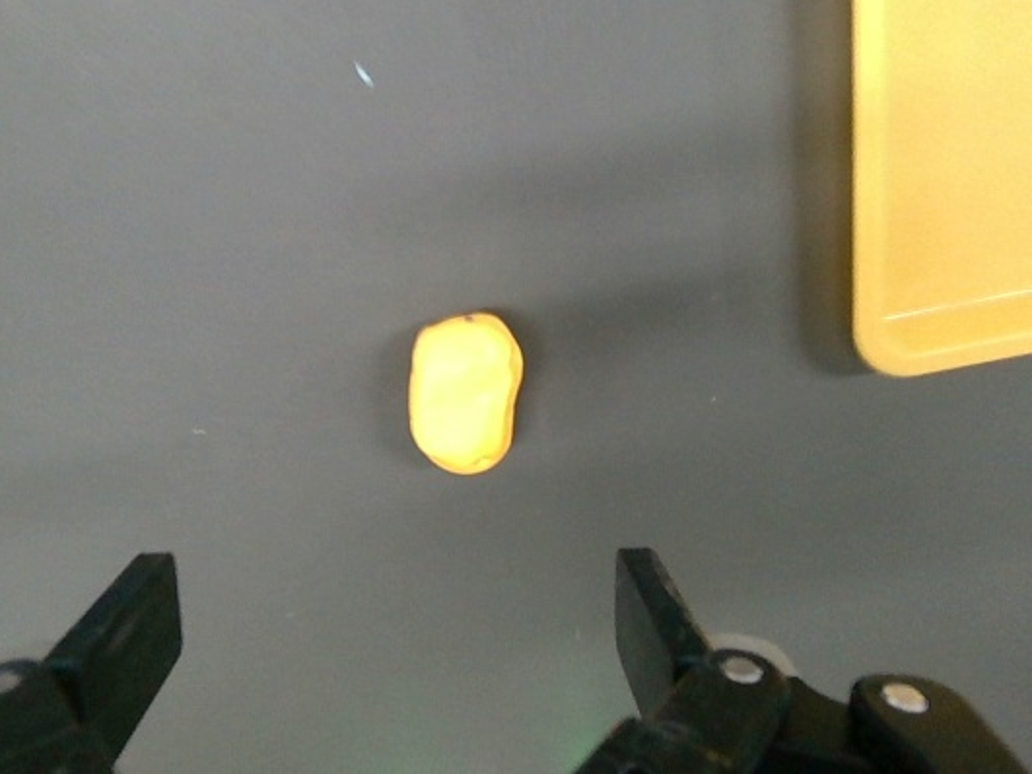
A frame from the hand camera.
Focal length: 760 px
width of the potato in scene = 2.2 inches
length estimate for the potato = 3.5 inches
